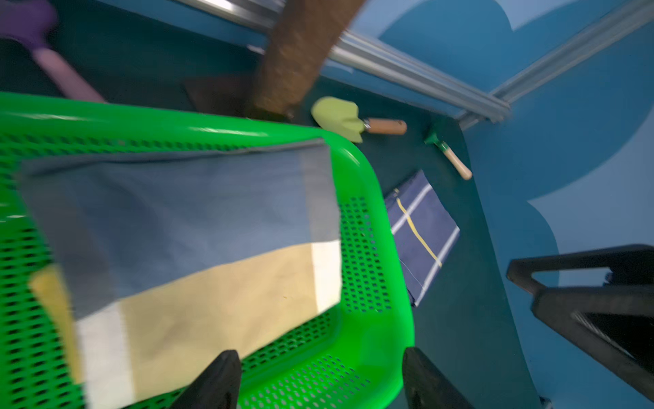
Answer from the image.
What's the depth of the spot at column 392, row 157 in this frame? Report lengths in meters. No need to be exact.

0.43 meters

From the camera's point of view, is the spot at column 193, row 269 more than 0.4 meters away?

nope

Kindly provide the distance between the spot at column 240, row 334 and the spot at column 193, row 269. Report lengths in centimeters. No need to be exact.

8 centimeters

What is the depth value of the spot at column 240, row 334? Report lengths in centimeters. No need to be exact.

22 centimeters

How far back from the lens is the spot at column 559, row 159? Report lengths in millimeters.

507 millimeters

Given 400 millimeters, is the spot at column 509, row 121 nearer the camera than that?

nope

